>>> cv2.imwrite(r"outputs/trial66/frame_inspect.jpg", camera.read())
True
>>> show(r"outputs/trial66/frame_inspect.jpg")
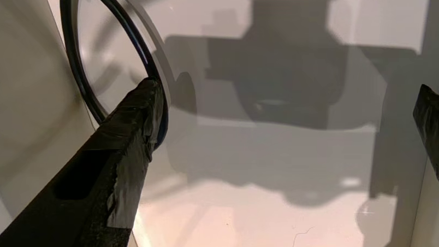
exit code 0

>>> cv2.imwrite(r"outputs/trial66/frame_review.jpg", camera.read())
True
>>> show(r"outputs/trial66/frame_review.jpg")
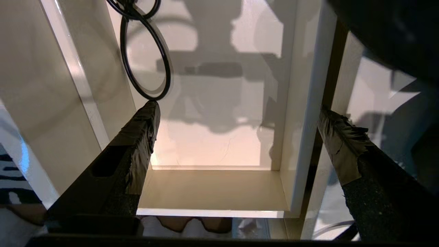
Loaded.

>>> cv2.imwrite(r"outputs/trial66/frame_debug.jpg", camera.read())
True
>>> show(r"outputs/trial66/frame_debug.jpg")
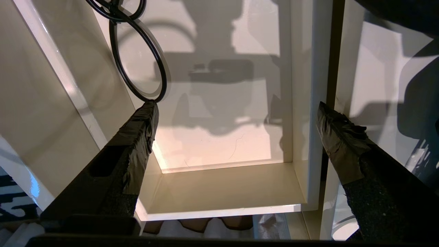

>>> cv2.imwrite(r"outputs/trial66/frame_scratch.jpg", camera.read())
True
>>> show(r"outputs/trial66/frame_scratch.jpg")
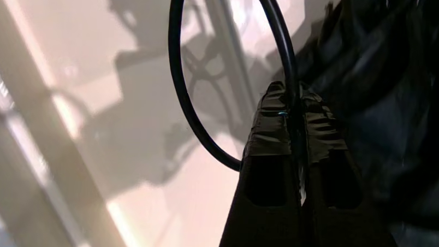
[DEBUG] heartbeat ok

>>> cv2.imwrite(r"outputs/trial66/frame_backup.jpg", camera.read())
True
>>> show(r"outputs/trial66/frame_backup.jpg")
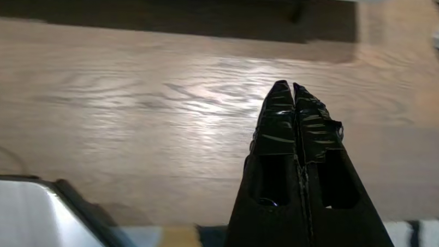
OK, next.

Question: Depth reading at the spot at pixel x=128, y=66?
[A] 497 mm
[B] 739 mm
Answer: B

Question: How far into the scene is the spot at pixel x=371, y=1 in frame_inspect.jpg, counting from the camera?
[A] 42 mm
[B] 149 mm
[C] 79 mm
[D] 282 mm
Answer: B

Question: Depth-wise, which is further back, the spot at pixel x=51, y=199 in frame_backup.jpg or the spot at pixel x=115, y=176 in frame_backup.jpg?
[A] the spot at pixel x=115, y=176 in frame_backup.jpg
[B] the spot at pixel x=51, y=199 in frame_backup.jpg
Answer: A

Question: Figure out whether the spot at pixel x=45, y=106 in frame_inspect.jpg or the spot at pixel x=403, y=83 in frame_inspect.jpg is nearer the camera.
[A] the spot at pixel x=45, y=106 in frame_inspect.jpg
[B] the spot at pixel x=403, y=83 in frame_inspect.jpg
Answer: B

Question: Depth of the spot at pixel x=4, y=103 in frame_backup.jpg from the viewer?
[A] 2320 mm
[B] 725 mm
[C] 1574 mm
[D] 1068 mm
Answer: B

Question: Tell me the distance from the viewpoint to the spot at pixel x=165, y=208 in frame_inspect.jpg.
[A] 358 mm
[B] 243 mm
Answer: B

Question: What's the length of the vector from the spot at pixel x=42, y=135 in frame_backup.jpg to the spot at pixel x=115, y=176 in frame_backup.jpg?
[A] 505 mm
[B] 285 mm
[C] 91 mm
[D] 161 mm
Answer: D

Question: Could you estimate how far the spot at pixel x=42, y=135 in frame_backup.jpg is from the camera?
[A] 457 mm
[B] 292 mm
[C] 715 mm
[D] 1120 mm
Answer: C

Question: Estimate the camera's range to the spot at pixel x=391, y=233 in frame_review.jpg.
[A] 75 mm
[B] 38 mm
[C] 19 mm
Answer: A

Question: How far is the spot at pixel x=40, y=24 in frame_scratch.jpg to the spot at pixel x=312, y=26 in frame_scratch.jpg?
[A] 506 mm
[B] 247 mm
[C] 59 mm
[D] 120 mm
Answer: B

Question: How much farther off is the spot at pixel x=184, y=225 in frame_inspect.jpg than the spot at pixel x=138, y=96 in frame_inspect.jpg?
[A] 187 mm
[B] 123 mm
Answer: B

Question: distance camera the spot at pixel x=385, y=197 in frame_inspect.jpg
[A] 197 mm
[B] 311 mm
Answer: A

